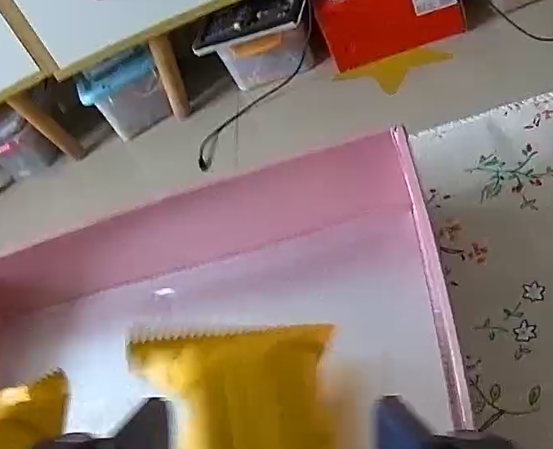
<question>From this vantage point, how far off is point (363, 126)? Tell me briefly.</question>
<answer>86.3 centimetres from the camera.</answer>
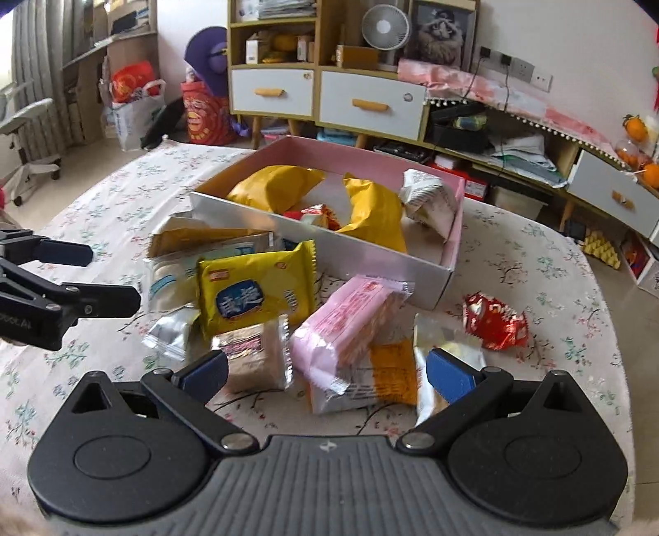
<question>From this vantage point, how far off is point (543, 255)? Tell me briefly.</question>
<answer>31.6 centimetres from the camera.</answer>
